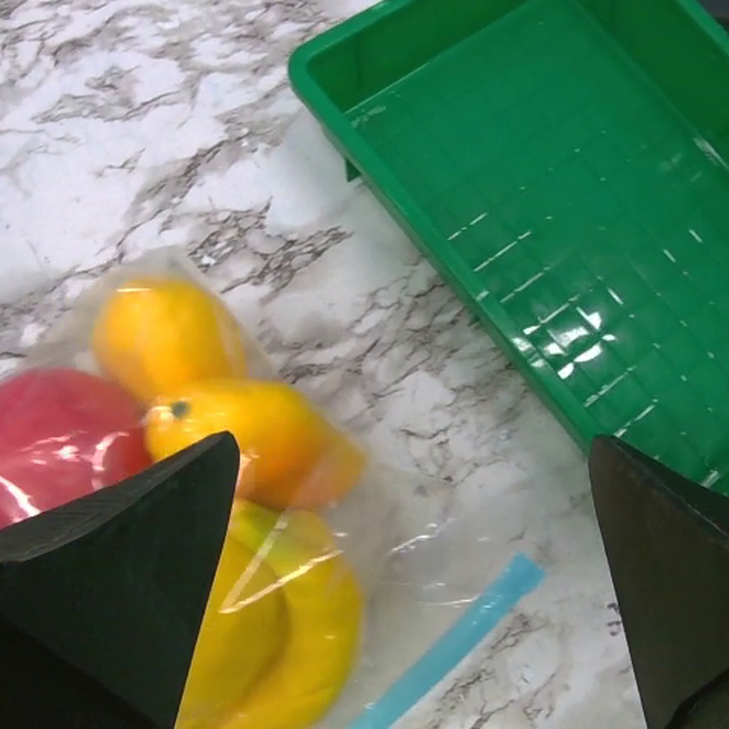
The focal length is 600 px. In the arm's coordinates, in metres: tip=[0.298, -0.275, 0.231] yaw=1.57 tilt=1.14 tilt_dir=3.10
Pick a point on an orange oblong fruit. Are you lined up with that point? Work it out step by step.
Orange oblong fruit: at (301, 463)
Spot straight below the gripper: (390, 495)
Error right in the image: about -0.042 m
Error up in the image: about 0.008 m
Image right, in the arm's axes = (cos(yaw), sin(yaw)) = (cos(1.57), sin(1.57)) = (0.001, 1.000)
Image up, in the arm's axes = (-sin(yaw), cos(yaw)) = (-1.000, 0.001)
Move = error right * image right + error up * image up = -0.042 * (0.001, 1.000) + 0.008 * (-1.000, 0.001) = (-0.008, -0.042) m
Goal = tip + move = (0.298, -0.275) + (-0.008, -0.042) = (0.290, -0.317) m
Distance to move = sqrt((-0.008)^2 + (-0.042)^2) = 0.043 m
Lined up (within 0.02 m)? 0.043 >= 0.02, so no
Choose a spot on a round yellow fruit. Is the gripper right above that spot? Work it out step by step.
Round yellow fruit: at (163, 337)
Spot straight below the gripper: (390, 495)
Error right in the image: about -0.101 m
Error up in the image: about 0.059 m
Image right, in the arm's axes = (cos(yaw), sin(yaw)) = (cos(1.57), sin(1.57)) = (0.001, 1.000)
Image up, in the arm's axes = (-sin(yaw), cos(yaw)) = (-1.000, 0.001)
Move = error right * image right + error up * image up = -0.101 * (0.001, 1.000) + 0.059 * (-1.000, 0.001) = (-0.059, -0.101) m
Goal = tip + move = (0.298, -0.275) + (-0.059, -0.101) = (0.239, -0.376) m
Distance to move = sqrt((-0.059)^2 + (-0.101)^2) = 0.117 m
Lined up (within 0.02 m)? 0.117 >= 0.02, so no
